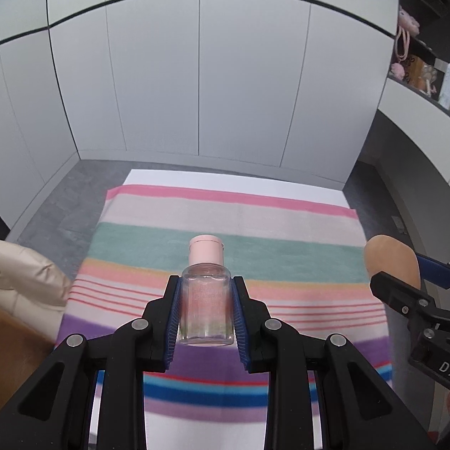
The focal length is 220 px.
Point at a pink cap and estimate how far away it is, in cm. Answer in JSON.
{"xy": [206, 248], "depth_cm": 12.1}
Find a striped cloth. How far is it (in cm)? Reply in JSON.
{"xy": [297, 253], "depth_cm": 36.2}
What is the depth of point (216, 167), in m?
1.253
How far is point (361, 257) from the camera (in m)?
0.353
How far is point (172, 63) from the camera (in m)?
0.813
